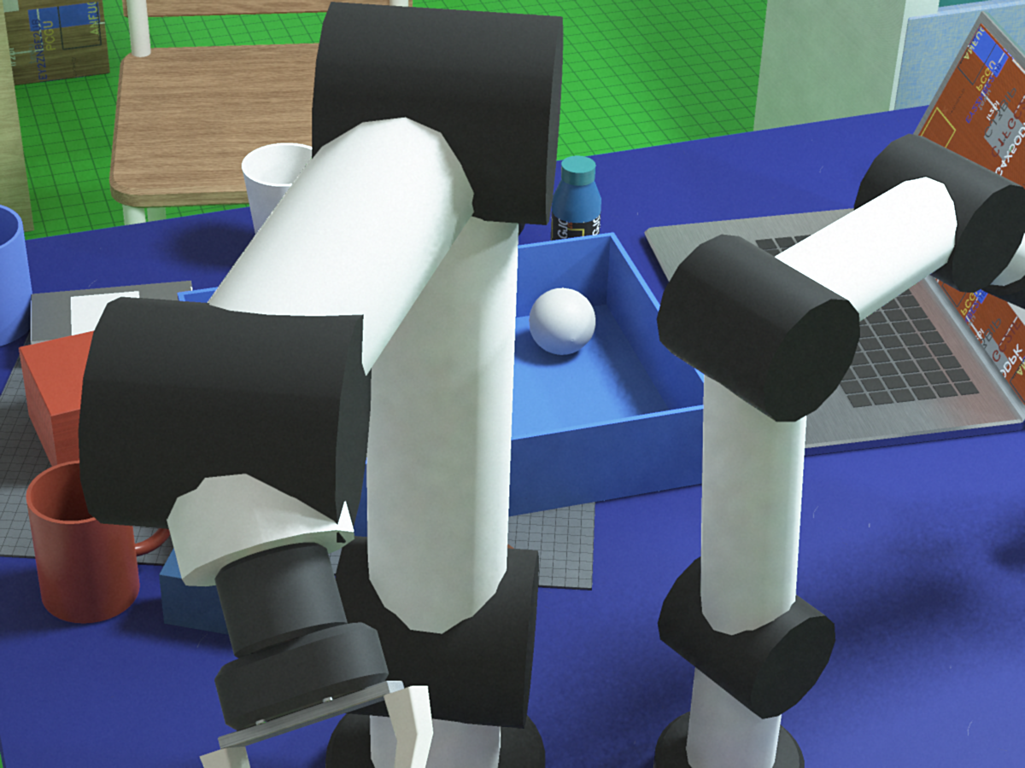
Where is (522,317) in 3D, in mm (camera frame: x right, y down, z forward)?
(9, -58, 1740)

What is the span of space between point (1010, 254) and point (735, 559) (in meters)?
0.281

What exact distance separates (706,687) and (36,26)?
9.311ft

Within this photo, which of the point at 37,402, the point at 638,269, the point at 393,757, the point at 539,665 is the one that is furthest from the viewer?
the point at 638,269

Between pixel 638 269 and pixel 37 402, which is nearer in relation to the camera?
pixel 37 402

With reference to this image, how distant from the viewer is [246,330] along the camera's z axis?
91.0 cm

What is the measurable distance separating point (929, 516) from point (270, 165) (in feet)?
2.206

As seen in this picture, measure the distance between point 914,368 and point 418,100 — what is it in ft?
2.672

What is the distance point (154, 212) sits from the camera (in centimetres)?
305.7

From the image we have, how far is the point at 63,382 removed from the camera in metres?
1.535

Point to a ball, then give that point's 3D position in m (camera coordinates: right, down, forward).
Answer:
(562, 321), at (0.042, -0.053, 1.658)

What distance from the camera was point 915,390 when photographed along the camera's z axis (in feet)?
5.425

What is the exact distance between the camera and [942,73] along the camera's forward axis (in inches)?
107.85

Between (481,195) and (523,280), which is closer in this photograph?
(481,195)

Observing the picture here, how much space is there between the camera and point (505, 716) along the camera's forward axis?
3.883ft

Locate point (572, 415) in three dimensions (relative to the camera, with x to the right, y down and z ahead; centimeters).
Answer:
(5.0, 2.6, 162.7)

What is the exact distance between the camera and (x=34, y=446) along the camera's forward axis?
5.185 ft

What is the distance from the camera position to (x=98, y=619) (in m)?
1.418
